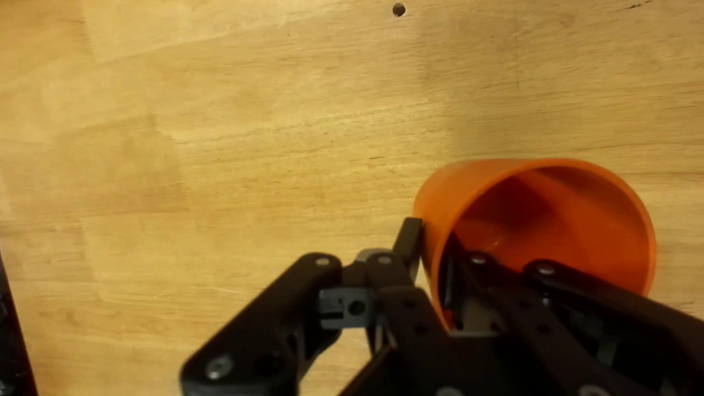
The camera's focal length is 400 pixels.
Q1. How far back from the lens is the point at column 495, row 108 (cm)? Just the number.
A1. 29.1

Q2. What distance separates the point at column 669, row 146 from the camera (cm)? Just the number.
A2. 26.1

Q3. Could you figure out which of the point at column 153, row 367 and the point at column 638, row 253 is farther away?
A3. point at column 153, row 367

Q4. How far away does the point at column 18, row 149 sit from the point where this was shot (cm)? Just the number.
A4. 46.5

